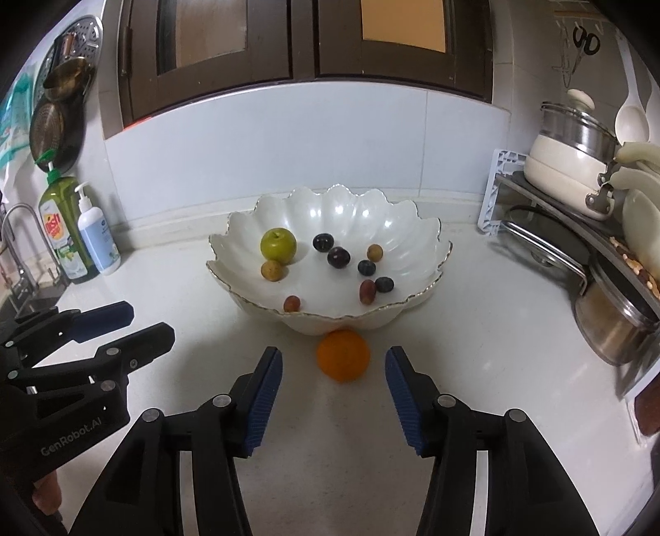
[request] Is the orange at (x=342, y=352) narrow enough to grasp if the fingers open to 0.94 inches? Yes or no?
[reply] No.
[request] Is the green apple wider than a width of 0.78 inches? Yes or no?
[reply] Yes.
[request] So to get the blueberry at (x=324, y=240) to the orange at (x=342, y=352), are we moving it closer to the camera or farther from the camera?
[reply] closer
[request] Toward the green apple at (x=278, y=246), how far does the orange at (x=342, y=352) need to go in each camera direction: left/right, up/down, forward/back? (Unit: inches)
[reply] left: 3, up: 4, forward: 4
[request] Relative to the blueberry at (x=324, y=240), where is the scalloped bowl at (x=363, y=220) along the camera's left/right, up/down and forward/back axes? (Unit: inches)
[reply] right: 2, up: 2, forward: 2
